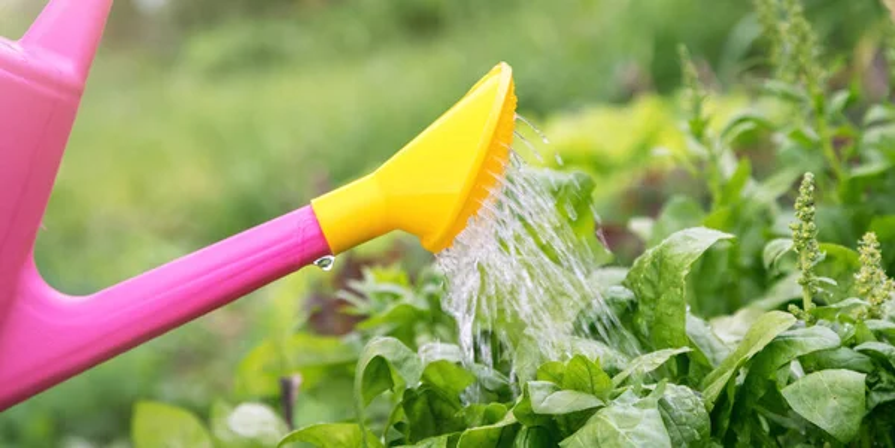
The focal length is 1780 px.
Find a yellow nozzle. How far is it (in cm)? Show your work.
Position in the image: (430, 175)
Edge pixels: (333, 251), (515, 108)
Size in the image = √((515 − 333)² + (251 − 108)²) = 231 px
Actual size ≈ 10.5 cm
Distance = focal length × actual size ÷ size in the image = 1780 × 10.5 ÷ 231 = 80.9 cm
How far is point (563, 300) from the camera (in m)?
0.877
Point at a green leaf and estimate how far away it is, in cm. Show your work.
Position in the image: (667, 285)
Edge pixels: (648, 345), (688, 229)
Size in the image = √((688 − 648)² + (345 − 229)²) = 123 px
Actual size ≈ 5.8 cm
Distance = focal length × actual size ÷ size in the image = 1780 × 5.8 ÷ 123 = 83.9 cm
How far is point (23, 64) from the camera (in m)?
0.784
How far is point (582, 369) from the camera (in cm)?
77.8
